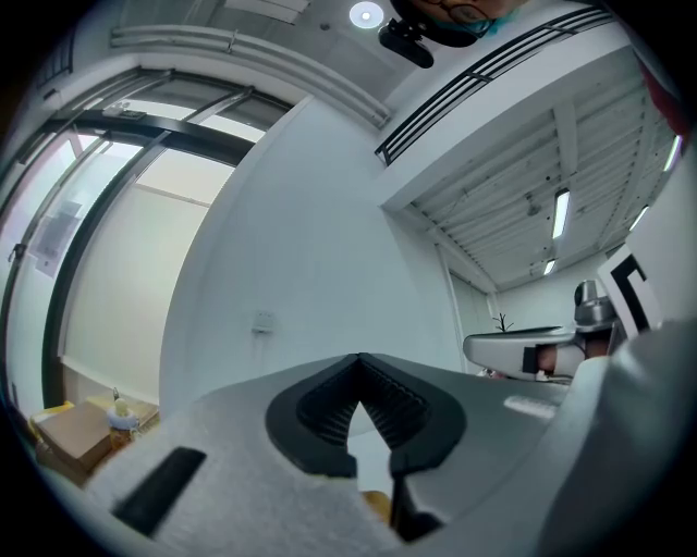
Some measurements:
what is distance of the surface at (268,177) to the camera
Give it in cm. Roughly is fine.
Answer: The distance between the lens and the surface at (268,177) is 85 centimetres.
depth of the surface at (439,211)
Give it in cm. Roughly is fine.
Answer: The surface at (439,211) sits 184 centimetres from the camera.
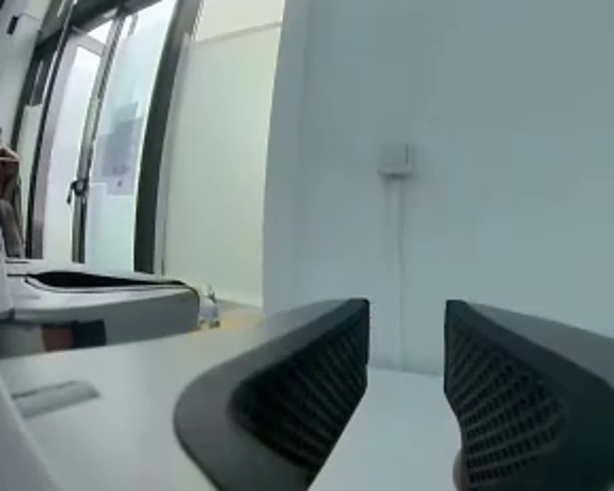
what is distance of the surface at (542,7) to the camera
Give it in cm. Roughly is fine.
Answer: The distance between the lens and the surface at (542,7) is 50 centimetres.
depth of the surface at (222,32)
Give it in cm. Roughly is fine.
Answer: The surface at (222,32) sits 144 centimetres from the camera.
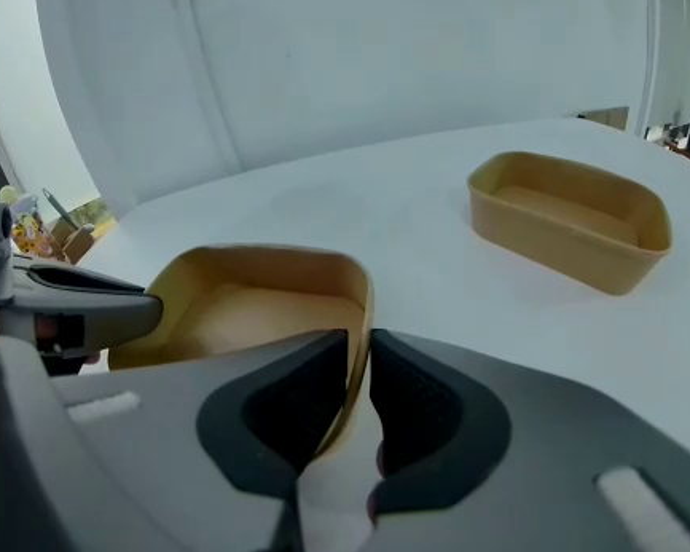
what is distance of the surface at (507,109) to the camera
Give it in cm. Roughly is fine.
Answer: The distance between the lens and the surface at (507,109) is 47 centimetres.
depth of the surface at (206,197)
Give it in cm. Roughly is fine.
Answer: The surface at (206,197) sits 41 centimetres from the camera.
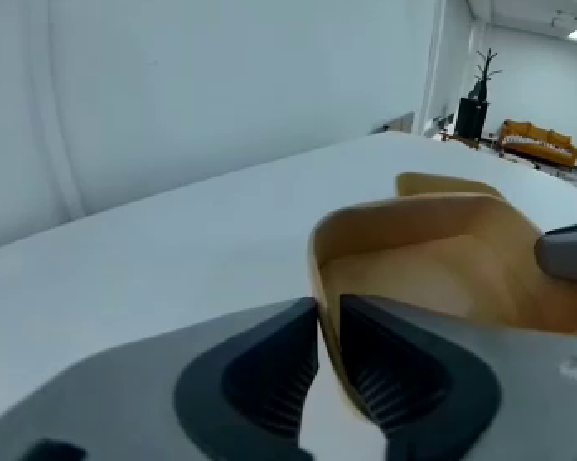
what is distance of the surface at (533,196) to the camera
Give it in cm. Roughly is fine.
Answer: The distance between the lens and the surface at (533,196) is 38 centimetres.
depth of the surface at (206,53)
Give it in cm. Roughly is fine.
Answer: The surface at (206,53) sits 39 centimetres from the camera.
